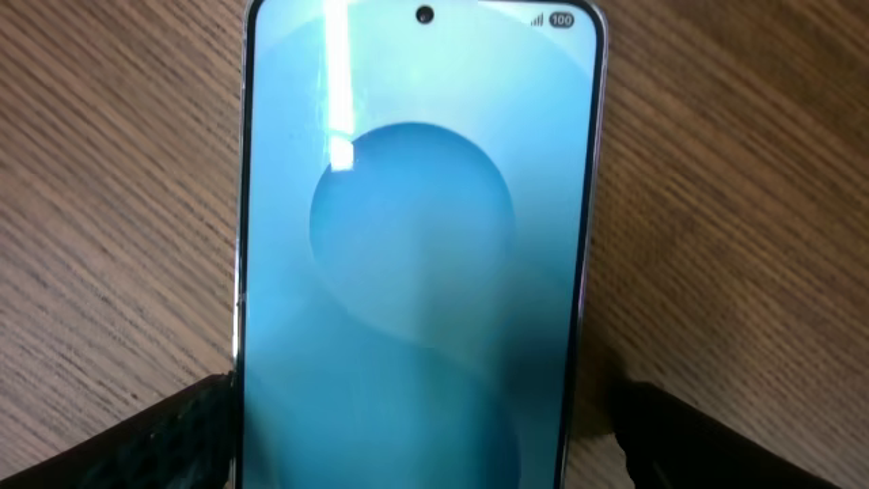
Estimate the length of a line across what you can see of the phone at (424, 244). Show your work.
True size ≈ 7.2 cm
Endpoints: (239, 238), (586, 250)
Apparent size = √((586 - 239)² + (250 - 238)²) = 347 px
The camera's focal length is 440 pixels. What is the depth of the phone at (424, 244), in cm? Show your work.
Depth = focal length × true size / apparent size = 440 × 7.2 / 347 = 9.1 cm
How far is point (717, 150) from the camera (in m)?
0.097
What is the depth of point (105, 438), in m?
0.064
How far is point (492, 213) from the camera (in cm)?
9.0
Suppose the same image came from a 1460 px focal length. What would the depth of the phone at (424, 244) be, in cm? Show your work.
Depth = focal length × true size / apparent size = 1460 × 7.2 / 347 = 30.3 cm
